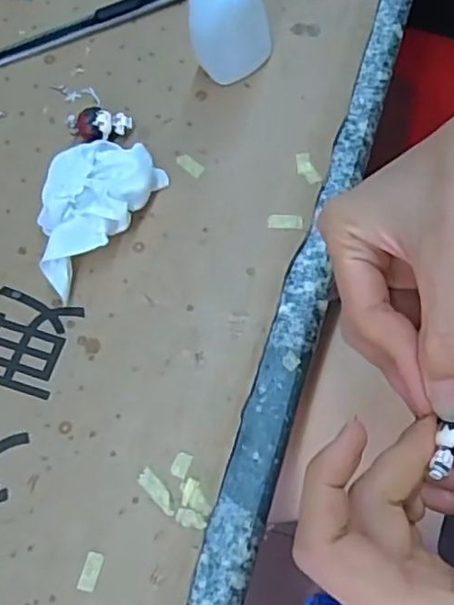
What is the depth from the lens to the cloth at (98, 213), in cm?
32.7
